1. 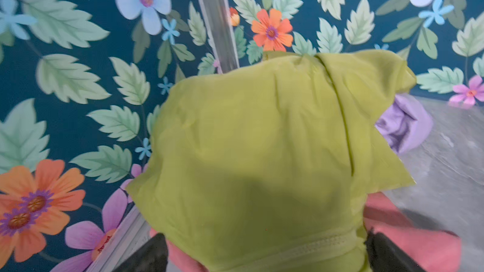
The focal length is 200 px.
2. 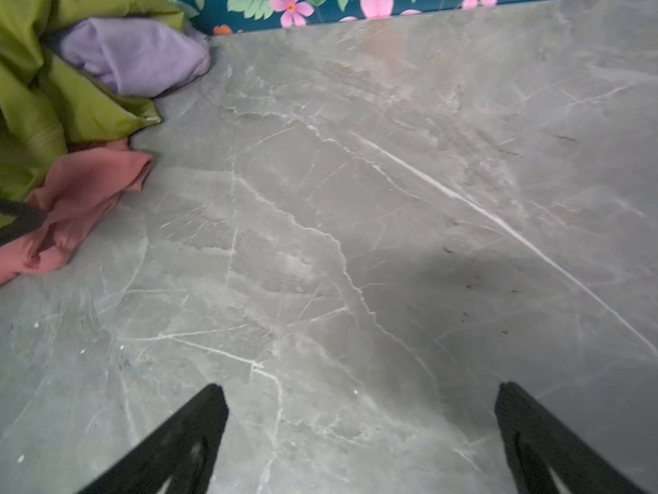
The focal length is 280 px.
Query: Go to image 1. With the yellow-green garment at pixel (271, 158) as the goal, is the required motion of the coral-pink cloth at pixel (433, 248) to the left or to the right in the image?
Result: Left
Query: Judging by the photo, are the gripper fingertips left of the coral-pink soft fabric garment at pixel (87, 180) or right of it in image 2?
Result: Right
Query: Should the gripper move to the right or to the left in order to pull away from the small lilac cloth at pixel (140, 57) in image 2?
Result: Right
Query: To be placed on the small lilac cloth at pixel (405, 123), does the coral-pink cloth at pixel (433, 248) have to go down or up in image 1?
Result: Up
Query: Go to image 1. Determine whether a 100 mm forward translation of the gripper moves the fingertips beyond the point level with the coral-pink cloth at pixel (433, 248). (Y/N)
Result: Y
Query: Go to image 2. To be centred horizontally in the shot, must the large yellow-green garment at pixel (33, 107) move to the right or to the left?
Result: Right
